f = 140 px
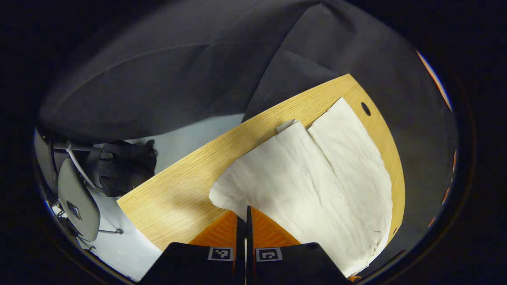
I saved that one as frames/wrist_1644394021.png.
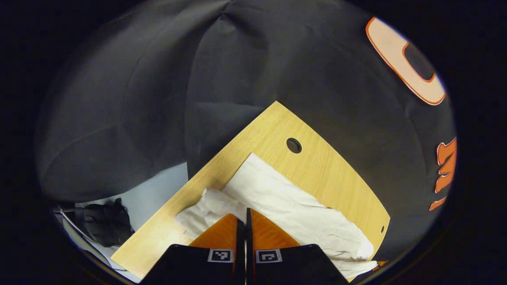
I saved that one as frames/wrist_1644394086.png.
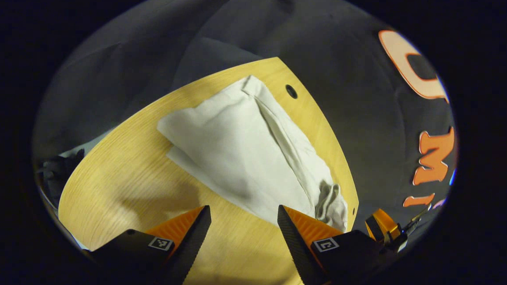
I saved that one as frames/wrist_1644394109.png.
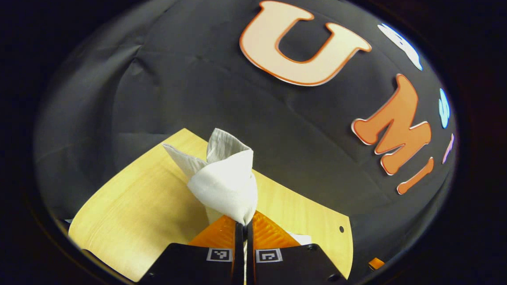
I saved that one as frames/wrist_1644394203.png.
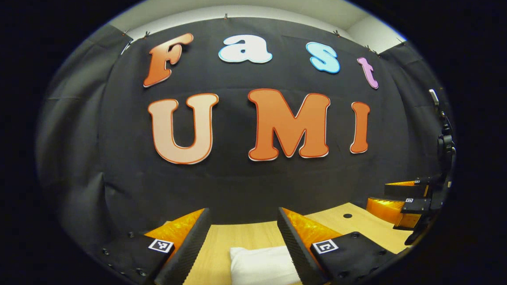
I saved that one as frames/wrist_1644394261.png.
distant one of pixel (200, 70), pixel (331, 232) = pixel (200, 70)
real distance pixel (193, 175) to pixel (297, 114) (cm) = 54
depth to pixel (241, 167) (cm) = 59
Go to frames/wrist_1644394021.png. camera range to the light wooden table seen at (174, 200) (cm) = 14
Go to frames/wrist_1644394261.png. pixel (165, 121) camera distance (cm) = 50
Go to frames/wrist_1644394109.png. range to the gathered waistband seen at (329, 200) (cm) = 33
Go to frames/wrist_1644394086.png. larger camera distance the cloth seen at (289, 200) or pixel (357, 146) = pixel (357, 146)
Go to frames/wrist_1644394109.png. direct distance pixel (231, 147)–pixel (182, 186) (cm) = 9
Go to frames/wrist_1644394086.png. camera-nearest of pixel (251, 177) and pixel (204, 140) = pixel (251, 177)
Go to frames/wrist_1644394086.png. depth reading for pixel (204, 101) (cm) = 43
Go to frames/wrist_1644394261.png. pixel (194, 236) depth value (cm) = 7
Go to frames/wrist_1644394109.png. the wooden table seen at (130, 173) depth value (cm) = 12
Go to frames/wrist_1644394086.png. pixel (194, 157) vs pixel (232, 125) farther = pixel (194, 157)
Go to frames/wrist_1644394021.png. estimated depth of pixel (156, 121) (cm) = 51
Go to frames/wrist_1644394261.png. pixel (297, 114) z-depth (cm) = 57
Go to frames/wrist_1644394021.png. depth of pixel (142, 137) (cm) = 60
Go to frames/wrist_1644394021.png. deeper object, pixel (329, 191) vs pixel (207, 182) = pixel (329, 191)
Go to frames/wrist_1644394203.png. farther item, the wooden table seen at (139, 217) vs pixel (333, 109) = pixel (333, 109)
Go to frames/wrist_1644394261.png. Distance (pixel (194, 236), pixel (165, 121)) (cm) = 57
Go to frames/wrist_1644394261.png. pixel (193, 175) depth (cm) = 56
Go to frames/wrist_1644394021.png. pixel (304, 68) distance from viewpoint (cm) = 45
